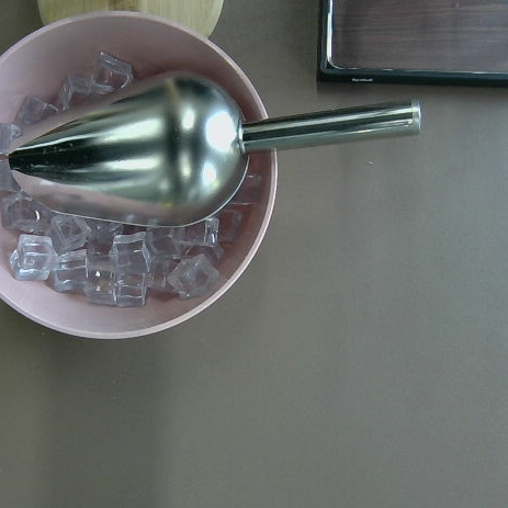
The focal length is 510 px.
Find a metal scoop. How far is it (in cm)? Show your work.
Location: (153, 156)
Endpoints: (189, 74), (236, 190)
Size in the image = √((236 − 189)² + (190 − 74)²) = 125 px
Real size ≈ 7.3 cm
Depth = focal length × real size / size in the image = 510 × 7.3 / 125 = 29.8 cm
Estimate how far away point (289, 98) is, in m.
0.404
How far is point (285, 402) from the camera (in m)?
0.387
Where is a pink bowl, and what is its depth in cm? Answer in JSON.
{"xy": [158, 46], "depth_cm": 33.0}
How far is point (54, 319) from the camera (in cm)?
30.8
